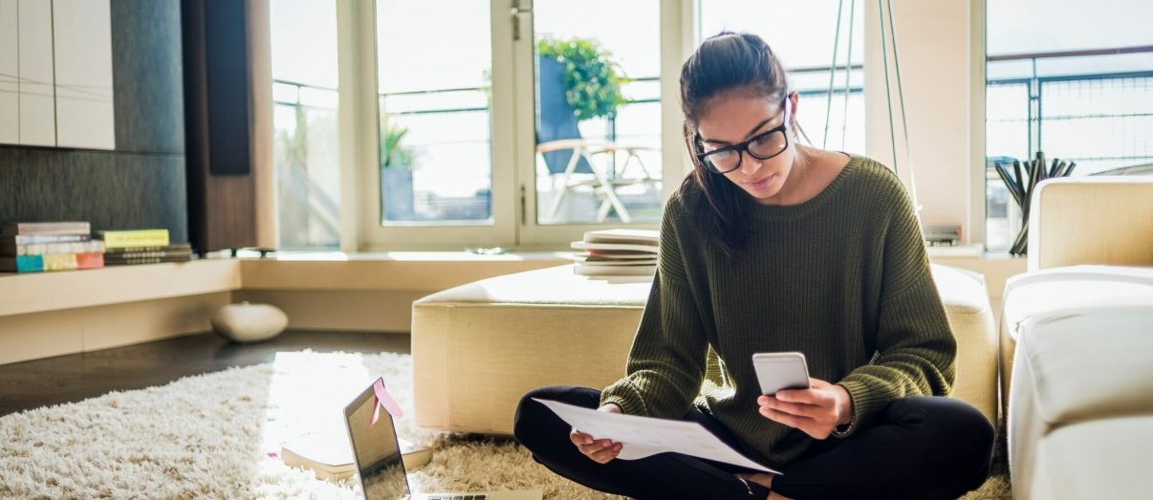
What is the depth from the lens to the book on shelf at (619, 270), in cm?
244.1
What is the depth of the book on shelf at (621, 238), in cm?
246.5
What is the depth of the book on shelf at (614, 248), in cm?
245.1
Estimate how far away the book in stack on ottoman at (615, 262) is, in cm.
244.6
